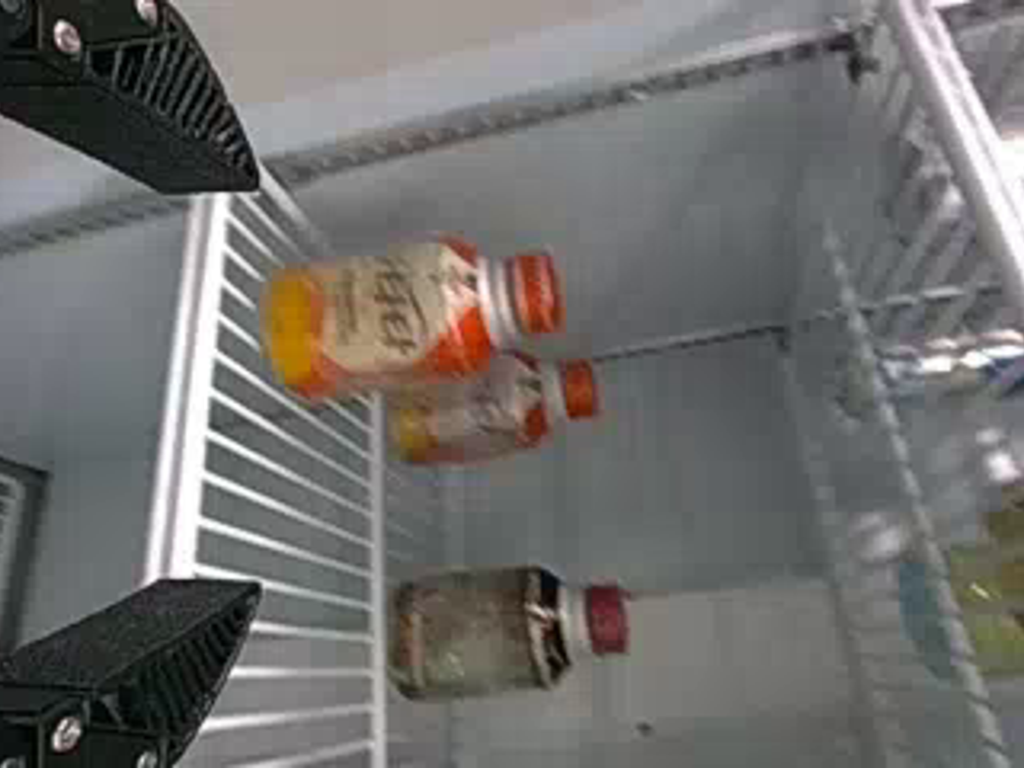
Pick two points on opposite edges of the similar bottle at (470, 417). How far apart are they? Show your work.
True span ≈ 12.7 cm
Opposite edges: (398, 445), (593, 372)
Span in the image = √((593 - 398)² + (445 - 372)²) = 208 px
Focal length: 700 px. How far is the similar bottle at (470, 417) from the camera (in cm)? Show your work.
Distance from the camera = focal length × true span / span in the image = 700 × 12.7 / 208 = 42.7 cm
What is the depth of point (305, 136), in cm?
32.6
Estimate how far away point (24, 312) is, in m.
0.438
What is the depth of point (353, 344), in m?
0.295
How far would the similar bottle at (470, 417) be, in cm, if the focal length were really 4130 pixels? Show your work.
Distance from the camera = focal length × true span / span in the image = 4130 × 12.7 / 208 = 252.2 cm
